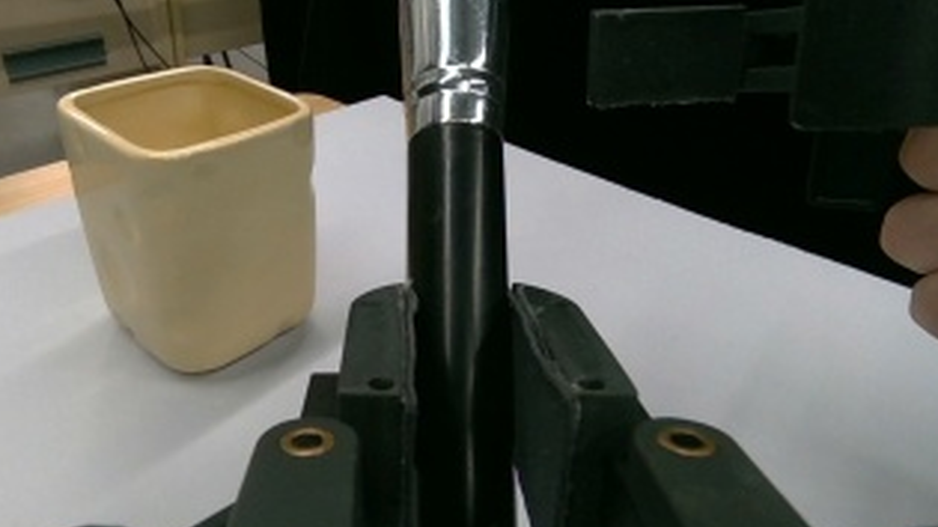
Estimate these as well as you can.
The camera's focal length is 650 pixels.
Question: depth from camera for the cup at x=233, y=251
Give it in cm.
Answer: 26.0 cm

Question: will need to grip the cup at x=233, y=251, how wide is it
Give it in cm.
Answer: 9.9 cm

